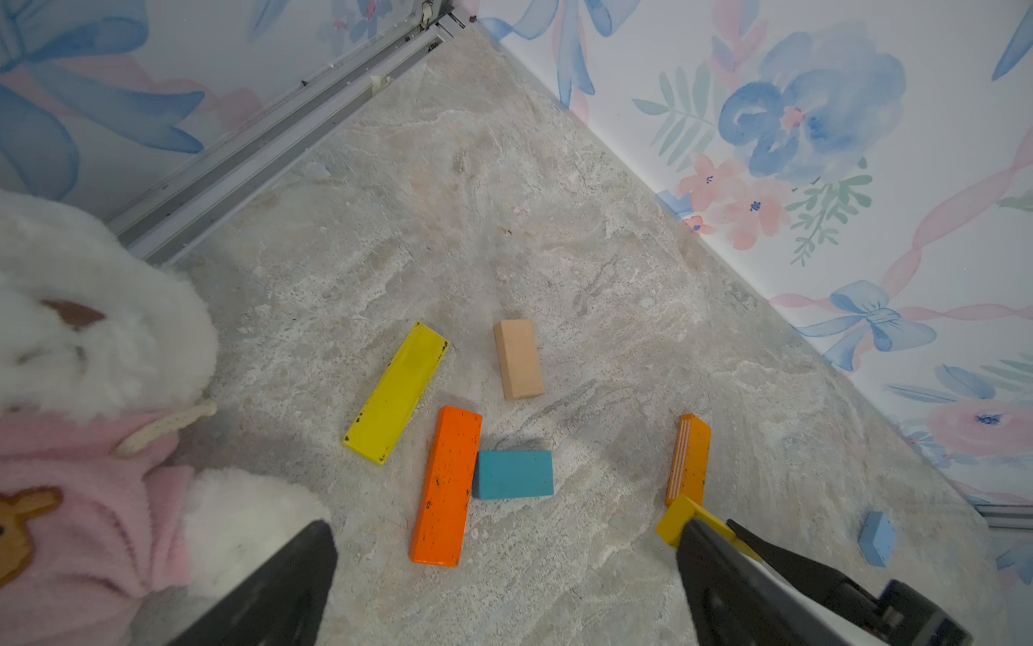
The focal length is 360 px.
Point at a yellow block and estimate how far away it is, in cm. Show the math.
Position in the image: (371, 438)
Endpoints: (379, 382), (417, 404)
Span in pixels = sqrt((417 - 379)^2 + (404 - 382)^2) = 44 px
True span: about 2.8 cm
Distance = focal length * true span / span in pixels = 360 * 2.8 / 44 = 22.9 cm
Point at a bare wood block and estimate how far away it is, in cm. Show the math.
Position in the image: (514, 332)
Endpoints: (511, 320), (525, 398)
Span in pixels = sqrt((525 - 511)^2 + (398 - 320)^2) = 79 px
True span: about 5.9 cm
Distance = focal length * true span / span in pixels = 360 * 5.9 / 79 = 26.9 cm
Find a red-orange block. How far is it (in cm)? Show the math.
Position in the image: (439, 532)
Endpoints: (424, 482), (470, 492)
Span in pixels = sqrt((470 - 424)^2 + (492 - 482)^2) = 47 px
True span: about 3.1 cm
Distance = focal length * true span / span in pixels = 360 * 3.1 / 47 = 23.7 cm
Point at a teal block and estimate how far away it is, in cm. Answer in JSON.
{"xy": [511, 474], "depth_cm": 25.5}
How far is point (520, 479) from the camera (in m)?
0.257
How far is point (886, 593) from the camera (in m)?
0.178
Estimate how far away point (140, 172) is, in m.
0.246
